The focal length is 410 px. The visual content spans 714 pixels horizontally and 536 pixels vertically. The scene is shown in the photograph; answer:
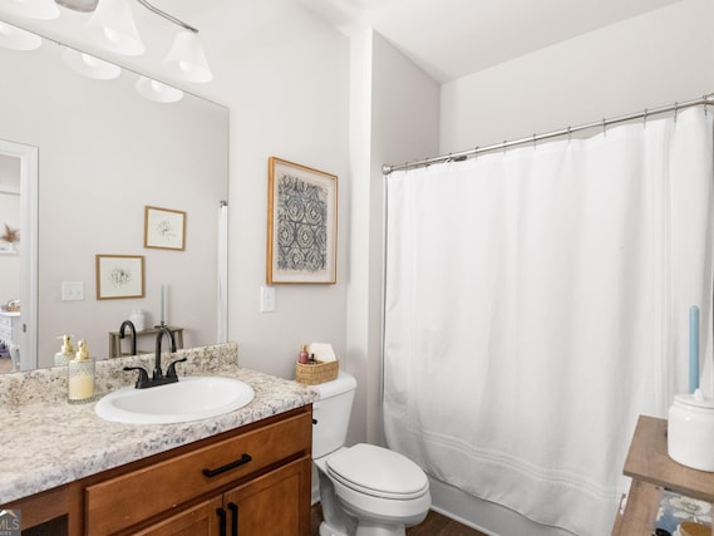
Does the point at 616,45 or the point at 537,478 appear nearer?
the point at 537,478

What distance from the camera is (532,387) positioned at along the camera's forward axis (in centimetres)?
181

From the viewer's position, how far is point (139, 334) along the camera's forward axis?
143 centimetres

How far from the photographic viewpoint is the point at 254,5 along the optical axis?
1.76 m

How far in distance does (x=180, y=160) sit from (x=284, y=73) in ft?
2.37

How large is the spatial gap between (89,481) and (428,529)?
1.68 meters

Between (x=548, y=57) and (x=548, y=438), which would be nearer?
(x=548, y=438)

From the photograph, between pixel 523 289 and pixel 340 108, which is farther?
pixel 340 108

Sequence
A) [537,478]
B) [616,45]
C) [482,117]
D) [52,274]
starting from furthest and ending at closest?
[482,117] > [616,45] > [537,478] > [52,274]

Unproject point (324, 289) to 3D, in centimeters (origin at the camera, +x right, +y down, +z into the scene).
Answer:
(-18, 11, 217)

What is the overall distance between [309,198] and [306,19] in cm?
91

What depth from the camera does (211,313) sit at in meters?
1.66

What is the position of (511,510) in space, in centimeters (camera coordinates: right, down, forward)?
(71, 112, 190)

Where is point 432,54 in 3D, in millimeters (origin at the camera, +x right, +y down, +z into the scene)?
(441, -1257, 2410)

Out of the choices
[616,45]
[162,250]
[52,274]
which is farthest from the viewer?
[616,45]

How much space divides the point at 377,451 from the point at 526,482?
0.68 meters

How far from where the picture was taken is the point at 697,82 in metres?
1.97

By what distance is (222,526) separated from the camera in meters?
1.08

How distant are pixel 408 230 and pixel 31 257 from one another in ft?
5.36

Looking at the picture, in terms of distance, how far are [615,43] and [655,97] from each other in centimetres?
36

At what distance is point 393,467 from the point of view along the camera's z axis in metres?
1.65

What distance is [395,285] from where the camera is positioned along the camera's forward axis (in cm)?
227

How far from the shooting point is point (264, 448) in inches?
47.5
